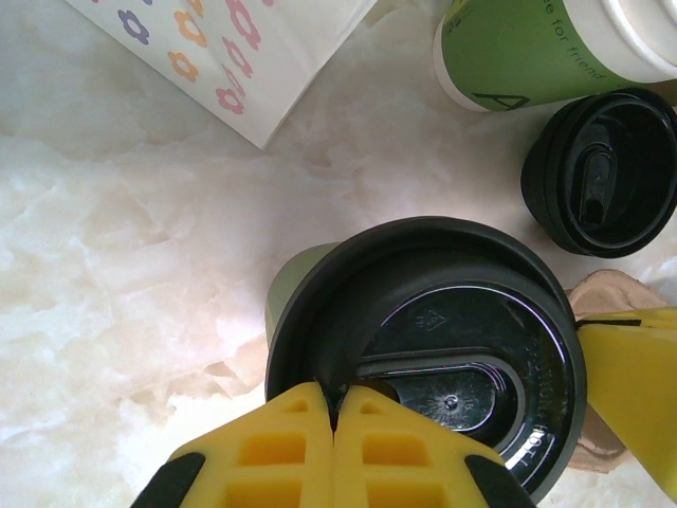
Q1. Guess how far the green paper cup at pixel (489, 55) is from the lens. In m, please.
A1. 0.179 m

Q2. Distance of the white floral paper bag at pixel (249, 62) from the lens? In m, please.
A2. 0.128 m

